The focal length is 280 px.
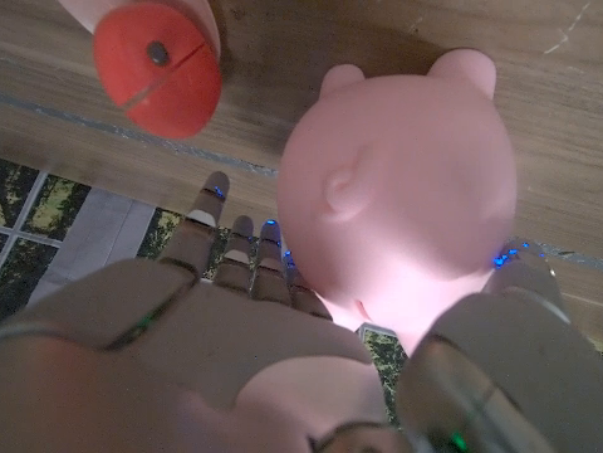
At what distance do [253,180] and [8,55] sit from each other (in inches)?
8.67

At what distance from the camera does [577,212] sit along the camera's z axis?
191 millimetres

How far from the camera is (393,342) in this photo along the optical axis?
0.473 m

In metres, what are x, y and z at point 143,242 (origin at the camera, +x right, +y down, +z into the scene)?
(-0.300, 0.029, 0.564)

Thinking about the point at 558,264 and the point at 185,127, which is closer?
the point at 185,127

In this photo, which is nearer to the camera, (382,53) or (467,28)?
(467,28)

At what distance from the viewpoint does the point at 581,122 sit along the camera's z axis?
13.5 centimetres

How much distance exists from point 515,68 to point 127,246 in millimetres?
623

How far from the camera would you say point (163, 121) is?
0.157 m

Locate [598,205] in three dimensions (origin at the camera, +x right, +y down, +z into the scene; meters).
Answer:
(0.205, -0.013, 0.179)

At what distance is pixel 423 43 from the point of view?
0.130 metres

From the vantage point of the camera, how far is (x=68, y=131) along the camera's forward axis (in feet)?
1.215

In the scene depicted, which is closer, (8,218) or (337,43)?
(337,43)

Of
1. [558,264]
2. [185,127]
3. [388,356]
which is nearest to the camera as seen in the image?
[185,127]

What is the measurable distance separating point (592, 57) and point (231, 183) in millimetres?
315

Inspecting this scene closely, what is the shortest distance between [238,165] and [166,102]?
0.152 metres

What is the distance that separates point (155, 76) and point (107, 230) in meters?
0.537

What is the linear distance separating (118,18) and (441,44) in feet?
0.485

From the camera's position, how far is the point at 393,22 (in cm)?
12.8

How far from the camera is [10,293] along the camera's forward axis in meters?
0.552

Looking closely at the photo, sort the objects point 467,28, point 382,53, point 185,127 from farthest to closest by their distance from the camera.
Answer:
point 185,127
point 382,53
point 467,28

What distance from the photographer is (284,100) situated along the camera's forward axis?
0.640ft

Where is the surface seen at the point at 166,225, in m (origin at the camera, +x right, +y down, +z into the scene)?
(-0.262, 0.000, 0.572)
